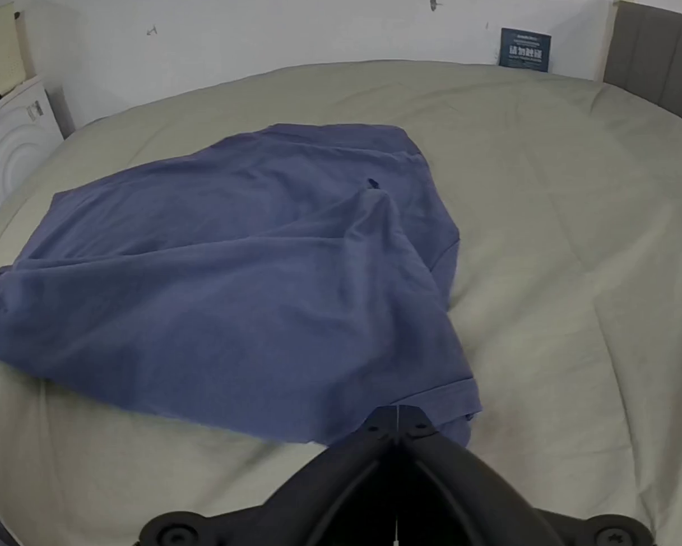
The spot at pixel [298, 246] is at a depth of 225 millimeters.
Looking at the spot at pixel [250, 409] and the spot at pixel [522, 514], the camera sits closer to the spot at pixel [522, 514].
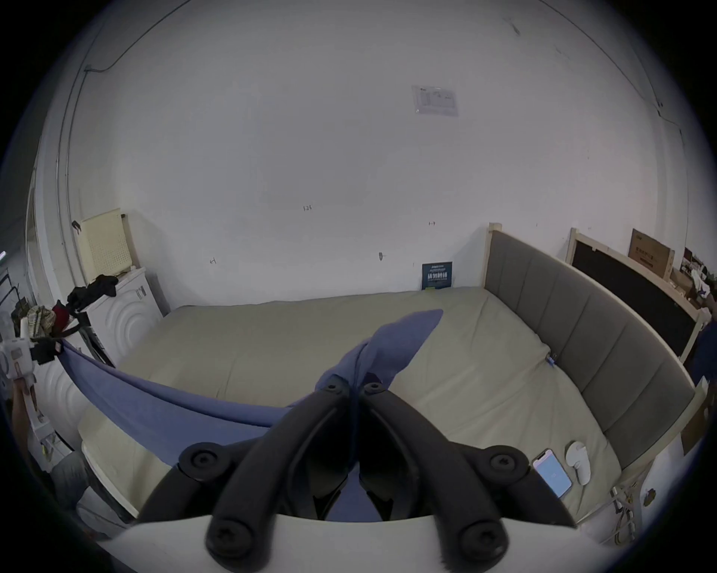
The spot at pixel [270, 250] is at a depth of 1062 millimeters.
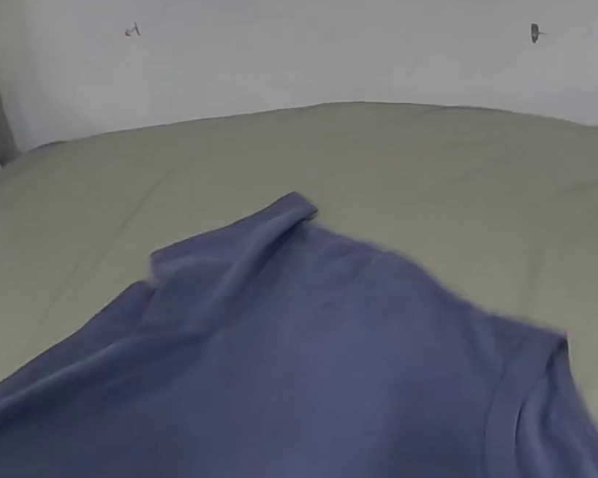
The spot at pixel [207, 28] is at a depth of 981 millimeters.
